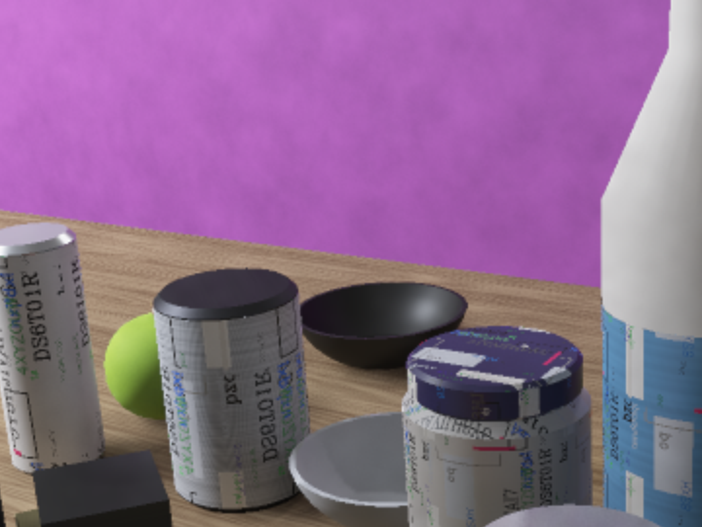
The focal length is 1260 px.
Relative to the camera, is the bowl seen at (x=379, y=321) farther off than the can seen at (x=233, y=387)?
Yes.
How far is the surface at (x=273, y=463) from me, looking through this camera?
62.8 centimeters.
Estimate how far from the lens the surface at (x=211, y=260) is.
108.1 centimeters.
Report the depth difference of the surface at (x=377, y=319) with respect to the surface at (x=246, y=313).
26.7 centimeters.
Which of the two, the surface at (x=654, y=135) or the surface at (x=264, y=254), is further from the camera?
The surface at (x=264, y=254).
Please give distance of the bowl seen at (x=379, y=321) from the can seen at (x=233, y=387).
27.1 centimeters.
Depth of the surface at (x=420, y=38) from the viewer?
112.3 centimeters.
Work out how far the surface at (x=246, y=313) is from the surface at (x=273, y=463).
8.1 centimeters.
